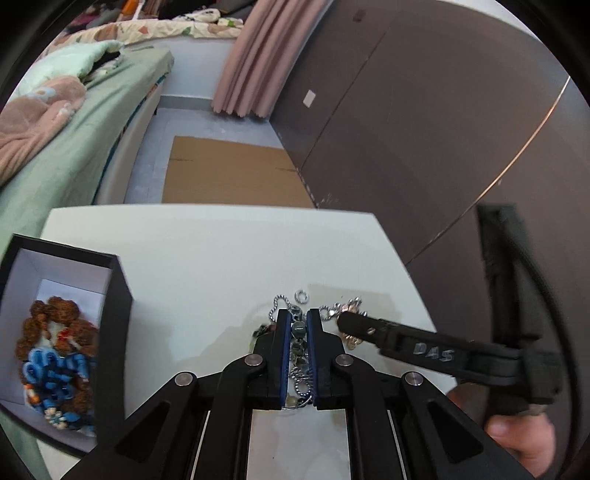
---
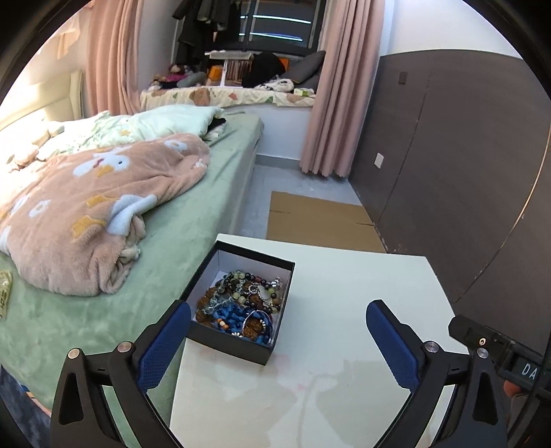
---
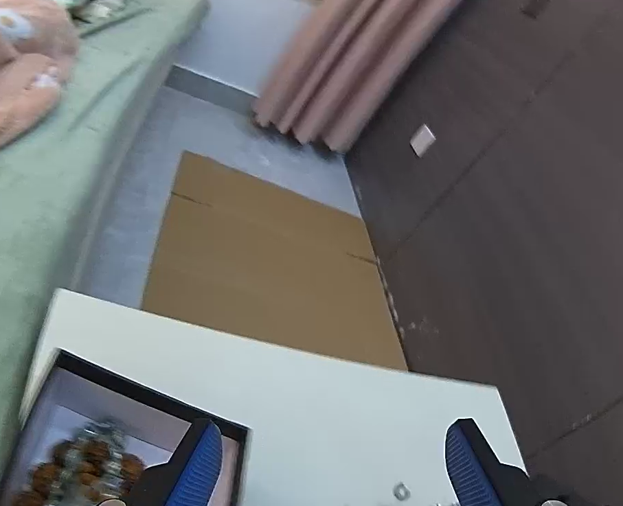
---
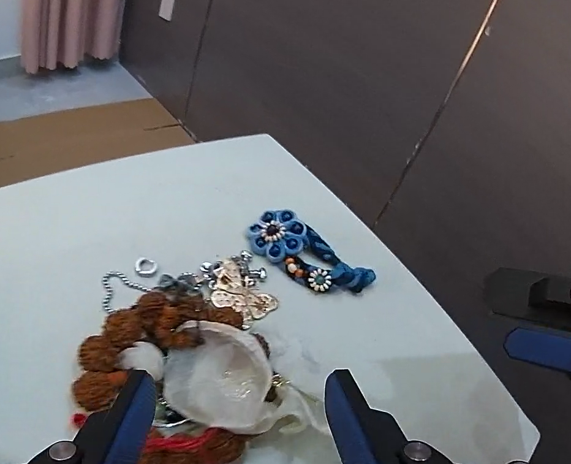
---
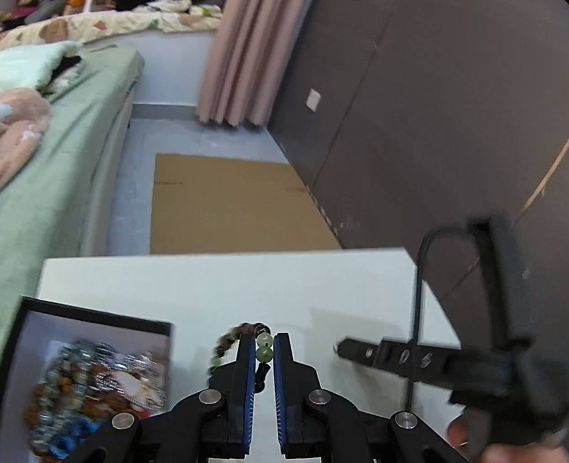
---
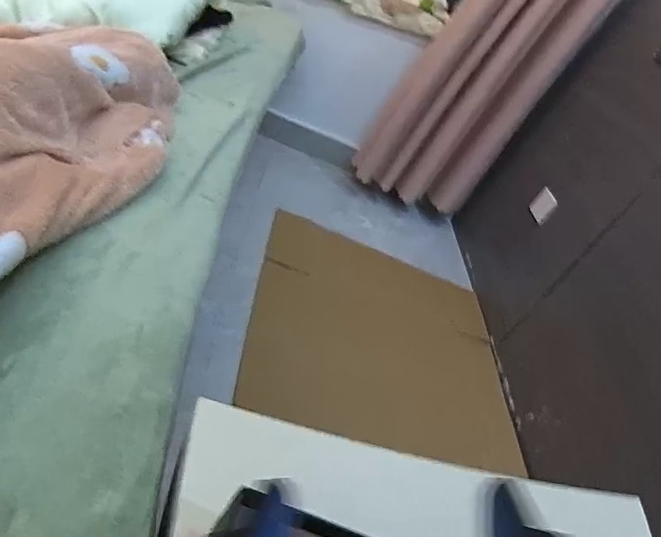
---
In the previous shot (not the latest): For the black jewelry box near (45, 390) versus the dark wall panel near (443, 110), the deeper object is the dark wall panel.
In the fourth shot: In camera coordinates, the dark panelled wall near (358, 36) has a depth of 24.7 in.
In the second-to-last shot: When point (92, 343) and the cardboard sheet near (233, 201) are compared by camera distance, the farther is the cardboard sheet near (233, 201).
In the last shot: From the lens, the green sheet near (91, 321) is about 10.9 in away.
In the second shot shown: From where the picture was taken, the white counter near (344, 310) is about 10.7 in away.
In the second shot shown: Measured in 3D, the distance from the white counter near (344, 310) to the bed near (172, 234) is 11.9 in.
